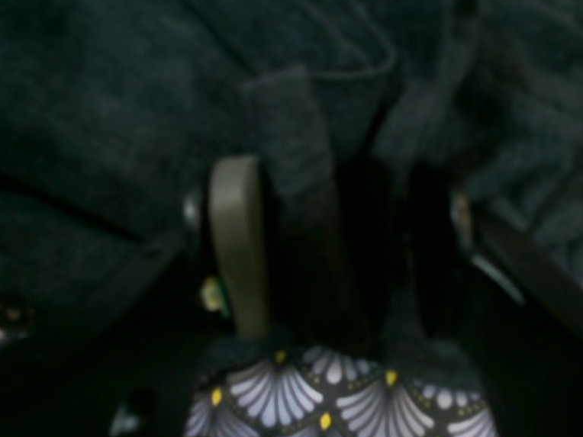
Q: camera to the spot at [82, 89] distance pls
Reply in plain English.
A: Close to 0.132 m.
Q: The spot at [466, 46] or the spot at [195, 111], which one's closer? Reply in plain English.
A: The spot at [466, 46] is closest.
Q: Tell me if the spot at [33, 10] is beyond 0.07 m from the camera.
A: Yes.
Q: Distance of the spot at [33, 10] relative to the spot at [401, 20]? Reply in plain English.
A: Straight line: 0.104 m.
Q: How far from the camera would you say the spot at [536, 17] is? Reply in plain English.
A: Its depth is about 0.099 m.
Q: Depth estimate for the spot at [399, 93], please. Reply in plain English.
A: Somewhere near 0.104 m.
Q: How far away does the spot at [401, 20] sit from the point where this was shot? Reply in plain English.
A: About 0.107 m.
